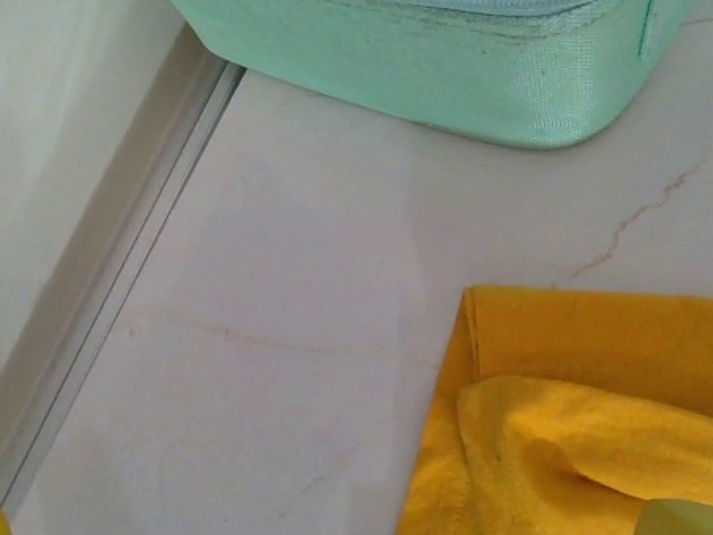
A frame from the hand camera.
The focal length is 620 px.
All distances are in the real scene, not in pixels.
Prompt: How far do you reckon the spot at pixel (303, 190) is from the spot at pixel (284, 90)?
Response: 55 millimetres

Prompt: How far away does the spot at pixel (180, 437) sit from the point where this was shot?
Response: 264 millimetres

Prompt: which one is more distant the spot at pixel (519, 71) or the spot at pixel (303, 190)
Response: The spot at pixel (303, 190)

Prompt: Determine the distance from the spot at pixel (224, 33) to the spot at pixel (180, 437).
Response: 183 millimetres

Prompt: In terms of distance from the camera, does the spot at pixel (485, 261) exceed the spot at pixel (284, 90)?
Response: No

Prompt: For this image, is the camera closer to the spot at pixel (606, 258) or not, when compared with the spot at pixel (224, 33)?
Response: Yes

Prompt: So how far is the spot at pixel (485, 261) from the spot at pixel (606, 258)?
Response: 44 millimetres

